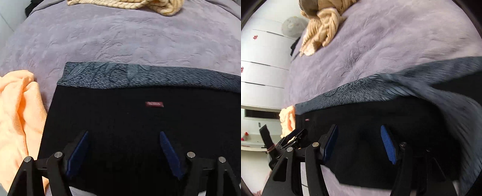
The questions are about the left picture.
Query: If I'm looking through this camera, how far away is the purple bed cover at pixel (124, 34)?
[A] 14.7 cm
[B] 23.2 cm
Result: B
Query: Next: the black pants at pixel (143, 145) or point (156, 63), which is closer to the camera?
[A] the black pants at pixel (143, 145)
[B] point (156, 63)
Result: A
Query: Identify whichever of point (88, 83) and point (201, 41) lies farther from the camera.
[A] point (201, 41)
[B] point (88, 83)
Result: A
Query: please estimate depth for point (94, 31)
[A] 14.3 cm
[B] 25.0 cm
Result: B
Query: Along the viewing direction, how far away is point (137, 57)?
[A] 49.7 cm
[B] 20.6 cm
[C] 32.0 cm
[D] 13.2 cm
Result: B
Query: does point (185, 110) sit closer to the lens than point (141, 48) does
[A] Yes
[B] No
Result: A
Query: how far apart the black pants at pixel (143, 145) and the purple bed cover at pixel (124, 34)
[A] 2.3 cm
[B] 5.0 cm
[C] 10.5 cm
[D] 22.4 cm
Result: D
